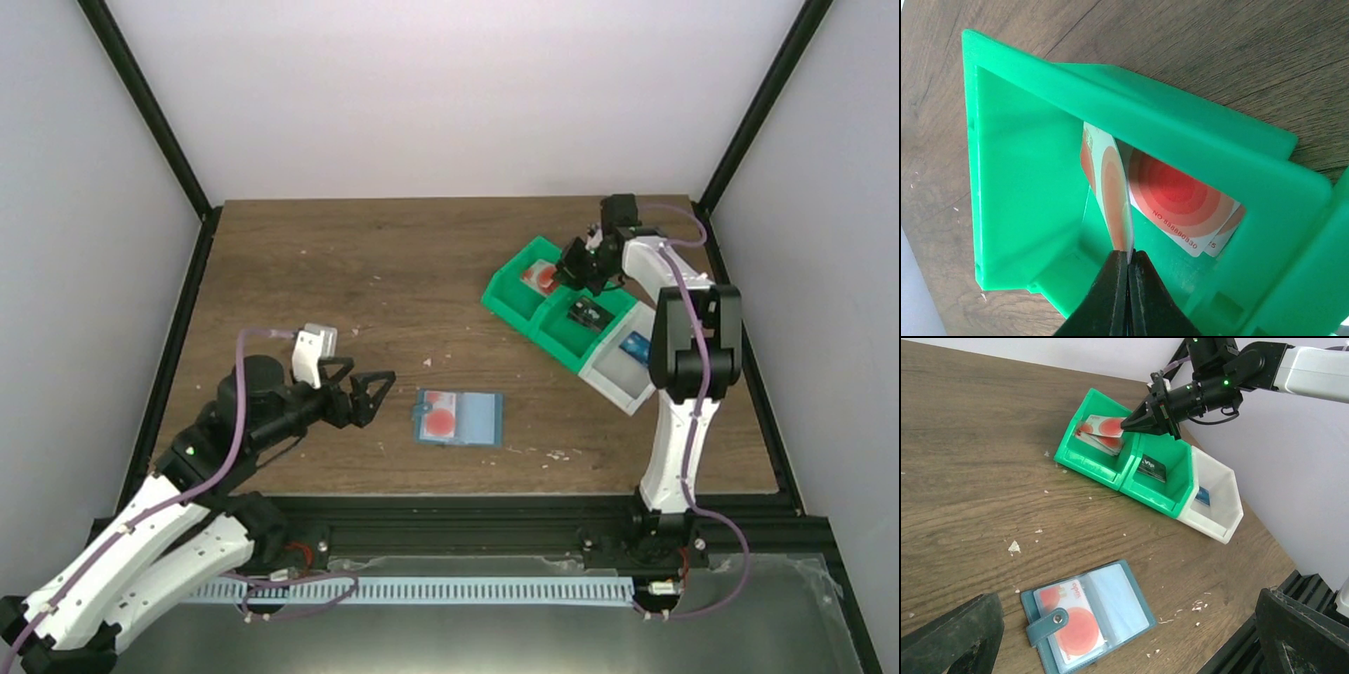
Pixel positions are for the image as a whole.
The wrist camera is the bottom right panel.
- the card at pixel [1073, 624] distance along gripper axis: 16.2 cm.
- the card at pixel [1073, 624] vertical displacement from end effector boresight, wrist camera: 18.8 cm down.
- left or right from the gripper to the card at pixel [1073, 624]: Left.
